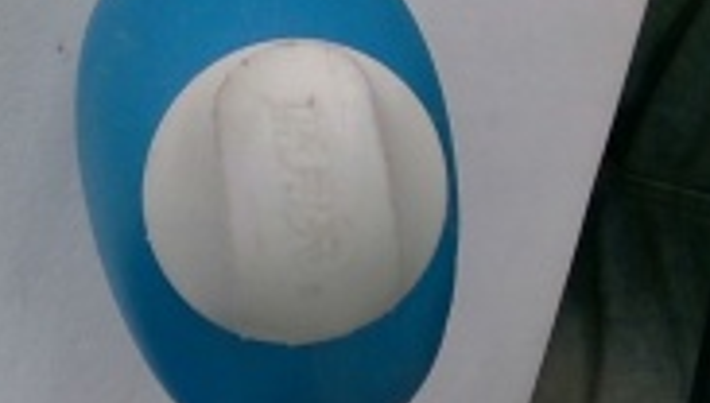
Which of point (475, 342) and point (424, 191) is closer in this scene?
point (424, 191)

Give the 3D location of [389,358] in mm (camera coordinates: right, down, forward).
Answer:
(5, 23, 125)

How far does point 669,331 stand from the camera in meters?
0.43

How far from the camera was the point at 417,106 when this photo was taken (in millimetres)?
91

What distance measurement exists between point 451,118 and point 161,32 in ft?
0.62

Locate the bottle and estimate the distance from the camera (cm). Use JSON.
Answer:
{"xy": [273, 385], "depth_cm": 11.8}

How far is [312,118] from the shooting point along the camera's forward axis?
8.0 centimetres

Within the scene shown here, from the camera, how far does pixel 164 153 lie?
0.09 m

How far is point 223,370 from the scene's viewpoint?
116 millimetres

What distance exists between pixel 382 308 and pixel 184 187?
2.5cm

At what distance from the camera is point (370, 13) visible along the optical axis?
0.11m

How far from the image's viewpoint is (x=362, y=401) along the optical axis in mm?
127

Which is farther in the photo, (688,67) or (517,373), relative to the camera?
(688,67)

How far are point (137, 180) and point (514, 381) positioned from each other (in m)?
0.23

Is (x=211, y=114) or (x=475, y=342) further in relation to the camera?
(x=475, y=342)

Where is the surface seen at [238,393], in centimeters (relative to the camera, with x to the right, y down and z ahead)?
(-1.7, 2.8, 11.9)

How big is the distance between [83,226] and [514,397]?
0.16 metres

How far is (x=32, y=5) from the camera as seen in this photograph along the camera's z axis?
0.26 metres
